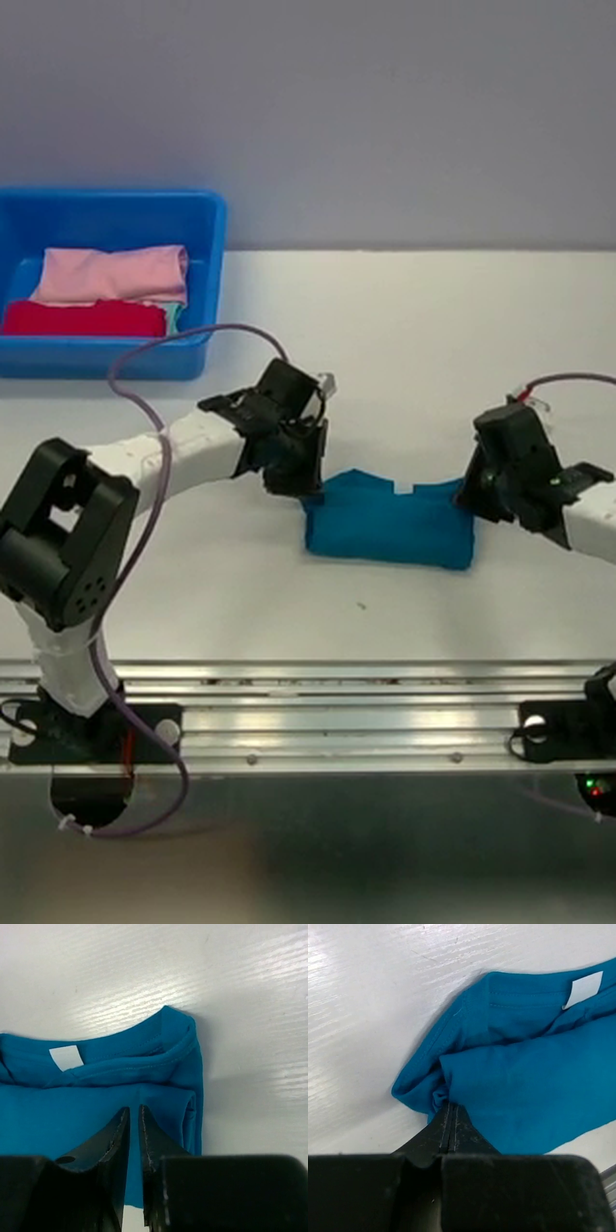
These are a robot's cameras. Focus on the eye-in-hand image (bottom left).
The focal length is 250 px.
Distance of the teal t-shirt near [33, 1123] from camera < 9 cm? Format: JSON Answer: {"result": false}
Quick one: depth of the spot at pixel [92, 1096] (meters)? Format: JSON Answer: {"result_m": 0.177}
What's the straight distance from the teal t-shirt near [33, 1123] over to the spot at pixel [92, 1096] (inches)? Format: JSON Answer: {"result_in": 2.0}
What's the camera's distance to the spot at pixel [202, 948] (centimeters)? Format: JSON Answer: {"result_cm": 15.3}
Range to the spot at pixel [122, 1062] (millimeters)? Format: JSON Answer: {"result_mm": 176}
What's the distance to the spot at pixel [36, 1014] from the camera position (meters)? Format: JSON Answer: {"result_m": 0.201}
